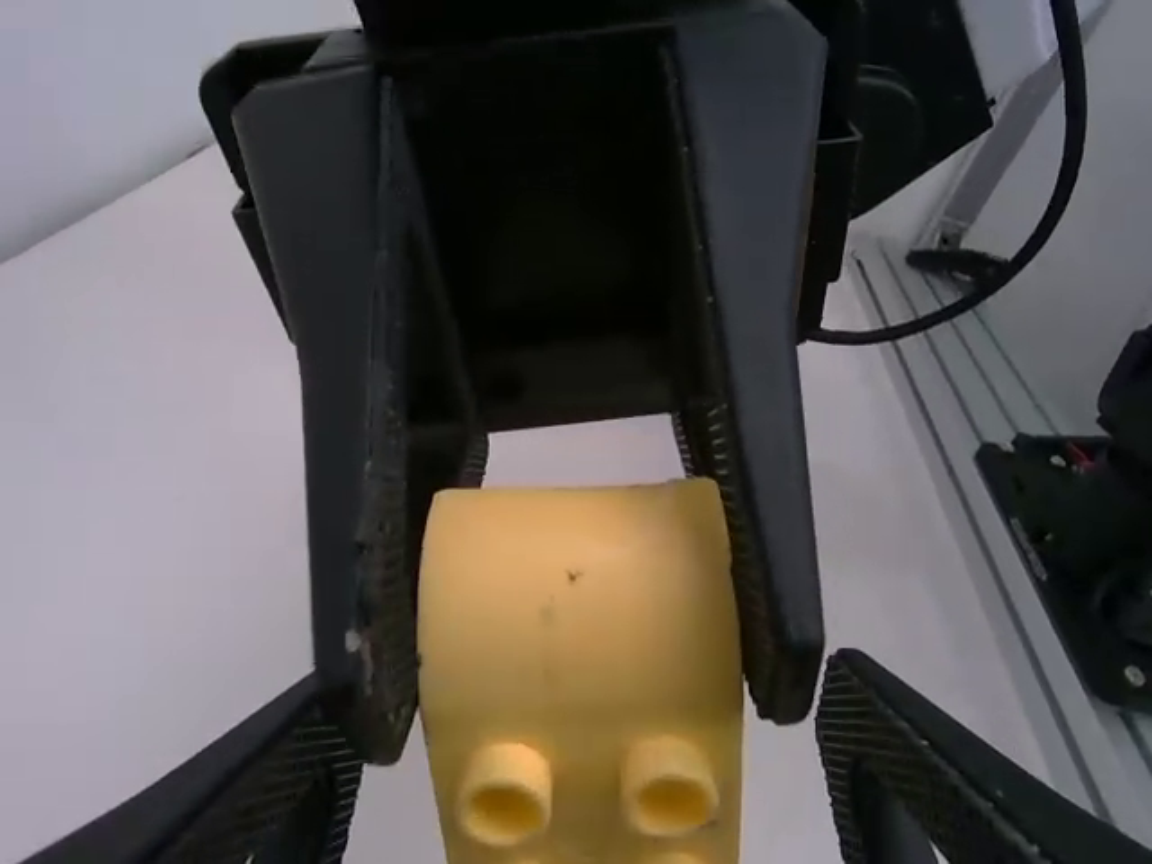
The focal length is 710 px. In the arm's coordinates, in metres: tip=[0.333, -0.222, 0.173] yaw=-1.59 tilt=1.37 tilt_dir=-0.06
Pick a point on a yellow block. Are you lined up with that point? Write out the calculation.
Yellow block: at (582, 623)
Spot straight below the gripper: (595, 693)
Offset right in the picture ≈ -0.007 m
Offset up in the picture ≈ -0.009 m, ignoring height (the point only appears above the landing spot because of the viewpoint)
Picture right, in the arm's axes = (cos(yaw), sin(yaw)) = (cos(-1.59), sin(-1.59)) = (-0.019, -1.000)
Picture up, in the arm's axes = (-sin(yaw), cos(yaw)) = (1.000, -0.019)
Move = offset right × picture right + offset up × picture up = -0.007 × (-0.019, -1.000) + (-0.009) × (1.000, -0.019) = (-0.009, 0.007) m
Target = tip + move = (0.333, -0.222) + (-0.009, 0.007) = (0.324, -0.215) m
Length of the move = √((-0.009)² + 0.007²) = 0.011 m
Lined up (within 0.02 m)? 0.011 < 0.02, so yes
